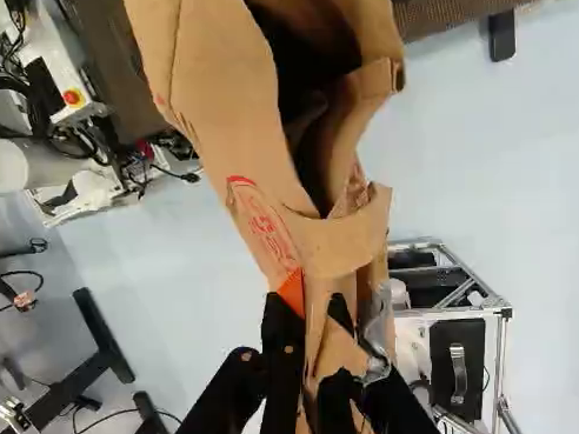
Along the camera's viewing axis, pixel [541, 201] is 96.9cm out.
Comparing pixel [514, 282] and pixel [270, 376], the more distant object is pixel [514, 282].
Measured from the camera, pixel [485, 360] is 60.9cm away.
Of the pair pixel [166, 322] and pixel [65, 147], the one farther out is pixel [166, 322].
